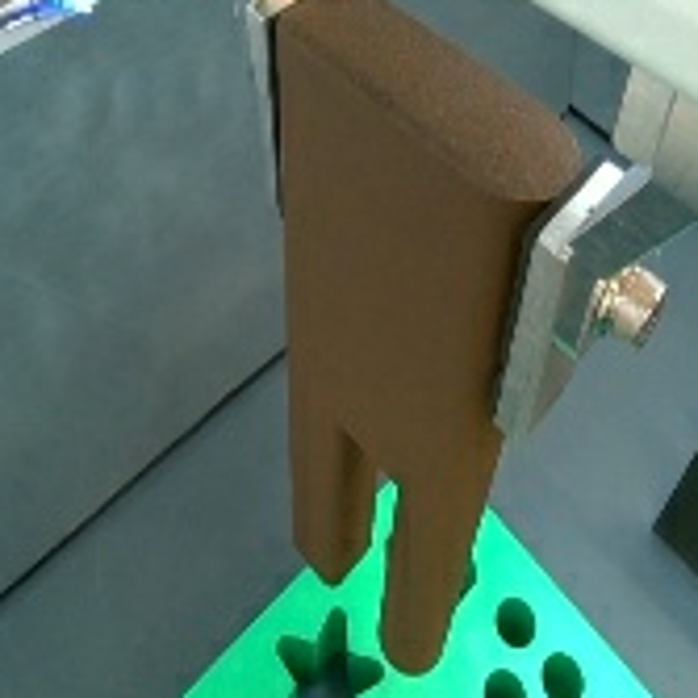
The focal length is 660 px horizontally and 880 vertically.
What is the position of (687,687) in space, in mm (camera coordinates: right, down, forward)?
(200, 150, 370)

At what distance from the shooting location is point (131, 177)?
429mm

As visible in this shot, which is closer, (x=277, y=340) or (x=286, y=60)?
(x=286, y=60)

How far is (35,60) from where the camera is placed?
39.9cm

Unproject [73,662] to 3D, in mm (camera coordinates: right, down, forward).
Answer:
(-163, 139, 380)

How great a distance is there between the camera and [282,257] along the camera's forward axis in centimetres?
48.9

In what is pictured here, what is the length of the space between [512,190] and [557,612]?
0.913 ft

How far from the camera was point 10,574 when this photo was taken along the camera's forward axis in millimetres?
397

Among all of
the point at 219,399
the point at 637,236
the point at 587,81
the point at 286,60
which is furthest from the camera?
the point at 587,81

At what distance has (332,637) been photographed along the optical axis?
0.361m

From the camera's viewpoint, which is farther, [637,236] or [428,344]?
[428,344]

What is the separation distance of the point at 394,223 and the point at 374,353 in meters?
0.029

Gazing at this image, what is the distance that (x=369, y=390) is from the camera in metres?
0.157

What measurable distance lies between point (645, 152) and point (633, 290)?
0.070ft

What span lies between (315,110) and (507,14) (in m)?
0.521

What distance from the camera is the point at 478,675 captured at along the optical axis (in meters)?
0.326

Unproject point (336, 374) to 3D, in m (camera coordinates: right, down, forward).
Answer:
(-0.003, 0.005, 0.166)

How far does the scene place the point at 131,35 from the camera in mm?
426

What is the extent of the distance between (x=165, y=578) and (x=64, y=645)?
64mm

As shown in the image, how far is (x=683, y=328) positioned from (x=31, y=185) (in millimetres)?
470

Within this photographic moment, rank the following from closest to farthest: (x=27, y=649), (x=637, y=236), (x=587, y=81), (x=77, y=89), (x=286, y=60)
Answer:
(x=637, y=236), (x=286, y=60), (x=27, y=649), (x=77, y=89), (x=587, y=81)

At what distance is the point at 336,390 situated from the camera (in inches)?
6.64
